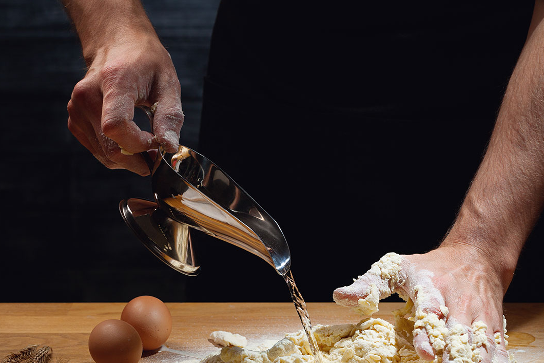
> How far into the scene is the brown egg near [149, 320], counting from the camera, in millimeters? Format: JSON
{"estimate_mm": 797}
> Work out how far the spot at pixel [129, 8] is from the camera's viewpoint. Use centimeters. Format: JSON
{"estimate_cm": 80.6}
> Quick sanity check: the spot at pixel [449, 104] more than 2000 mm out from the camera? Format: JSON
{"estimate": false}
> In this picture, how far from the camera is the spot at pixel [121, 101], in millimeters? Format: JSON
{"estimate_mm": 714}
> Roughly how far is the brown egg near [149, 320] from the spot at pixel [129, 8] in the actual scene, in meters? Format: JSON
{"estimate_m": 0.279}
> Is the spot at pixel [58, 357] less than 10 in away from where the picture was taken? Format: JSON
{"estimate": false}
